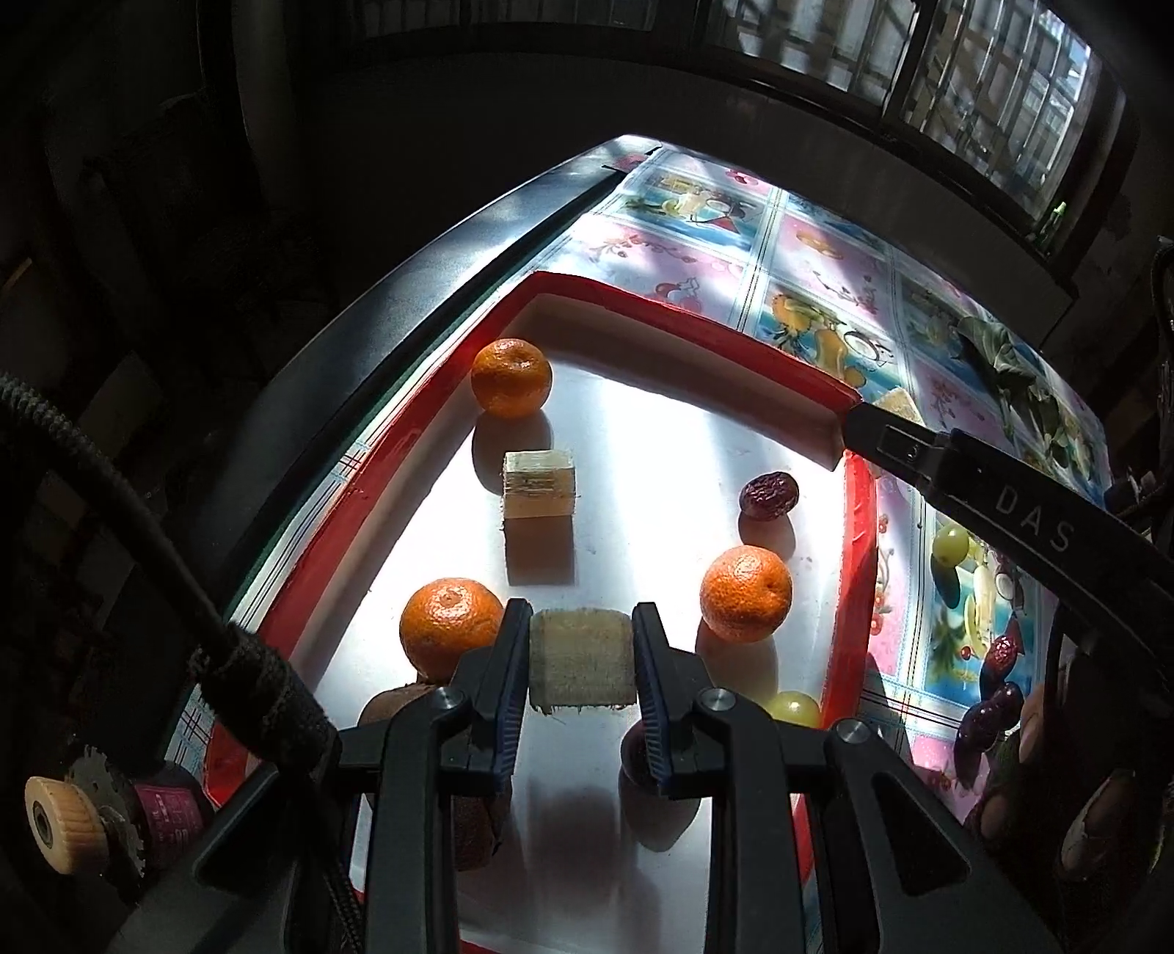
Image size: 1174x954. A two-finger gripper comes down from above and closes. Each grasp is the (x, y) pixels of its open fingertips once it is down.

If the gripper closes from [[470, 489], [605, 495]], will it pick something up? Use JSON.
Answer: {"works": true}

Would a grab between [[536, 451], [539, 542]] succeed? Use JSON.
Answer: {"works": true}

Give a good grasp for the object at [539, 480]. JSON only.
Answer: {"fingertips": [[470, 487], [606, 500]]}

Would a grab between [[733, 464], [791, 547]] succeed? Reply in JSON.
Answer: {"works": true}

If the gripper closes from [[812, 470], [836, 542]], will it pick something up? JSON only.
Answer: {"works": false, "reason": "misses"}

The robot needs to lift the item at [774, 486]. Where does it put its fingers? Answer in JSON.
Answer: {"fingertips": [[753, 467], [773, 545]]}

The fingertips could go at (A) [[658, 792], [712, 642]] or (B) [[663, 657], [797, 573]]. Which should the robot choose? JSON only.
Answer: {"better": "B", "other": "finger_hits_object"}

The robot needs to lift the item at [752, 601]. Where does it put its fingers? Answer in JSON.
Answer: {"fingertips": [[691, 545], [770, 664]]}

